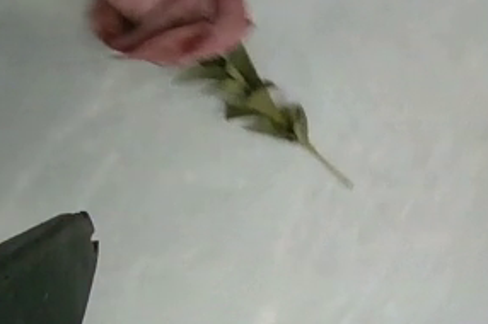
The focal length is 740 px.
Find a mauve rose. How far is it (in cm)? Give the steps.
Pixel: (169, 11)
Edges: (92, 13), (243, 1)
Apparent span = sqrt((243 - 92)**2 + (13 - 1)**2) = 151 px
Real span ~ 5.2 cm
Distance = focal length * real span / apparent span = 740 * 5.2 / 151 = 25.5 cm
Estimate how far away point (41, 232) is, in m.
0.130
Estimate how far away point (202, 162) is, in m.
0.334
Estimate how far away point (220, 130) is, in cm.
33.7
